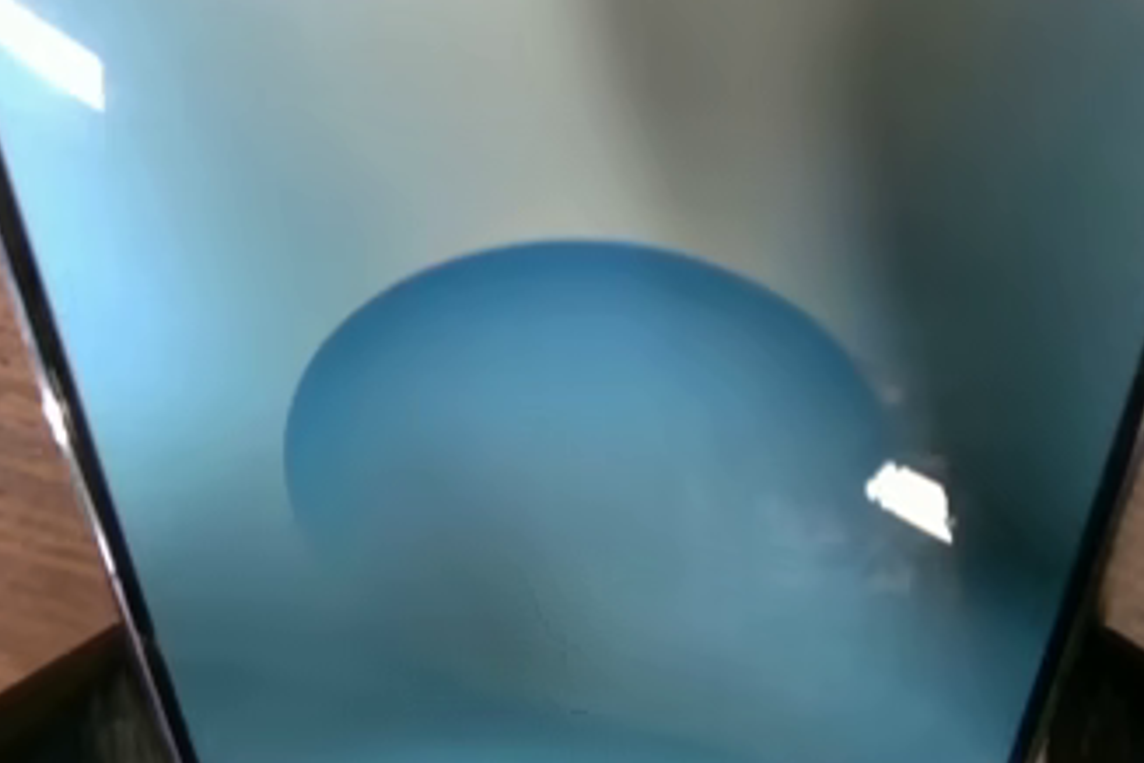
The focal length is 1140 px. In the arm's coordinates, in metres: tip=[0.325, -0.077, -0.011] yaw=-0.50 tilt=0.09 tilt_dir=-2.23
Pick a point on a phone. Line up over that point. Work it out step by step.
Phone: at (603, 106)
Going straight down, the gripper lands at: (620, 683)
Gap right in the picture ~ -0.001 m
Gap up in the picture ~ 0.053 m
Picture right, in the arm's axes = (cos(yaw), sin(yaw)) = (cos(-0.50), sin(-0.50)) = (0.878, -0.479)
Picture up, in the arm's axes = (-sin(yaw), cos(yaw)) = (0.479, 0.878)
Move = gap right * picture right + gap up * picture up = -0.001 * (0.878, -0.479) + 0.053 * (0.479, 0.878) = (0.025, 0.047) m
New position = tip + move = (0.325, -0.077) + (0.025, 0.047) = (0.350, -0.030) m
Length of the move = sqrt(0.025**2 + 0.047**2) = 0.053 m
Lined up already (within 0.02 m)? 0.053 >= 0.02, so no
